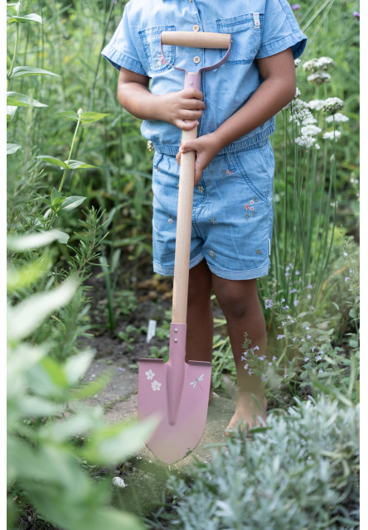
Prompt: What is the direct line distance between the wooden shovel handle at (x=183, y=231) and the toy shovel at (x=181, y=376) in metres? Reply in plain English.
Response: Measured point to point, the wooden shovel handle at (x=183, y=231) and the toy shovel at (x=181, y=376) are 0.23 m apart.

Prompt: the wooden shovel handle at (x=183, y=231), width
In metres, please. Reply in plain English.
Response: To fit around the wooden shovel handle at (x=183, y=231), the fingers should spread 0.02 m.

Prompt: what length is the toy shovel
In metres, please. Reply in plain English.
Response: Measured along its longest side, the toy shovel is about 0.68 m.

